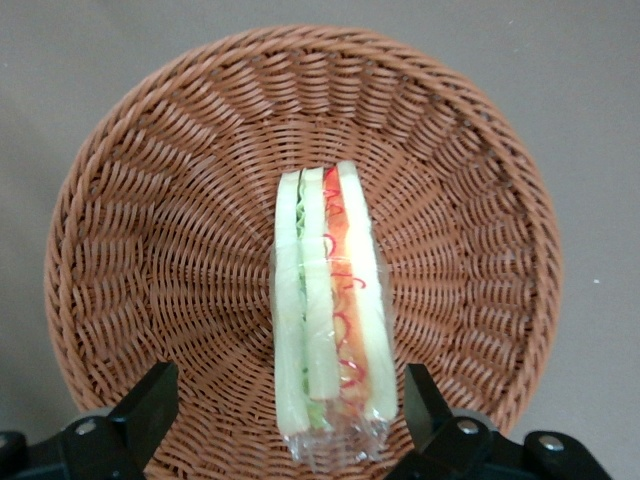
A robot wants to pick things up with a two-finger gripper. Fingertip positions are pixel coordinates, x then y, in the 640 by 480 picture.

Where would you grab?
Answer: [[236, 360], [432, 347]]

